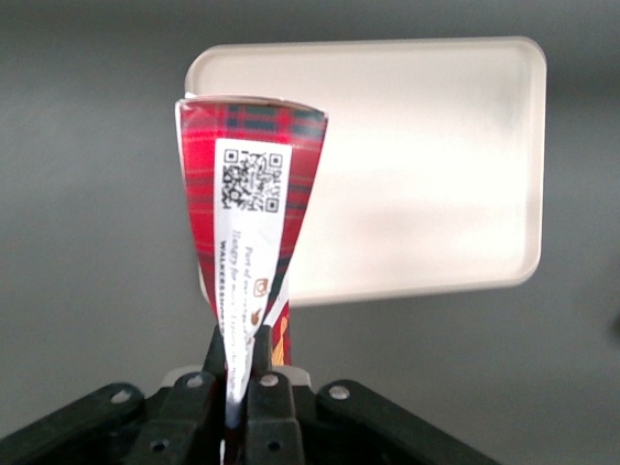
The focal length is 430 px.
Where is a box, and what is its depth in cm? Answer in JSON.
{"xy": [251, 212], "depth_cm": 10.7}
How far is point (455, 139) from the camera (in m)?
0.46
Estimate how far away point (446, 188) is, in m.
0.47
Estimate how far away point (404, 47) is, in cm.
44.2
